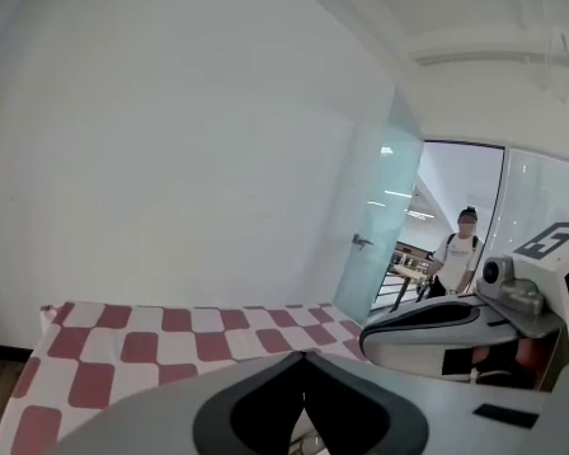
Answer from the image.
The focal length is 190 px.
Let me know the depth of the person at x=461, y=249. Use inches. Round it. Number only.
55
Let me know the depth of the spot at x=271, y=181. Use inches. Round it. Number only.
43
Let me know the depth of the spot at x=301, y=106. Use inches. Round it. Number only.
43
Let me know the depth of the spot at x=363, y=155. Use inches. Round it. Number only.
56
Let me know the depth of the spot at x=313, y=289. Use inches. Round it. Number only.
58
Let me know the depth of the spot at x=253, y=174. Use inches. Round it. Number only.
41
